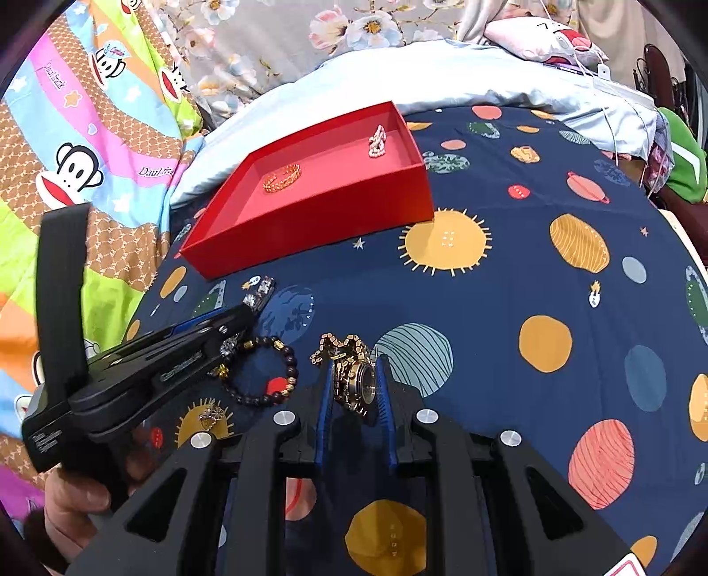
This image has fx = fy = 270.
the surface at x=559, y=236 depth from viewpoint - 16.0 cm
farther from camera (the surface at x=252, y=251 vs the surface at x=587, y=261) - the surface at x=252, y=251
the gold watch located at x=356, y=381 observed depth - 11.4 cm
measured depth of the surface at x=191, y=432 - 16.8 cm
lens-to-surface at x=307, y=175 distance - 34.2 cm
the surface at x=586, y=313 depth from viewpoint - 12.4 cm
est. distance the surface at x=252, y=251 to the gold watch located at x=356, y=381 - 17.3 cm
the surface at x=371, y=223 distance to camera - 21.4 cm
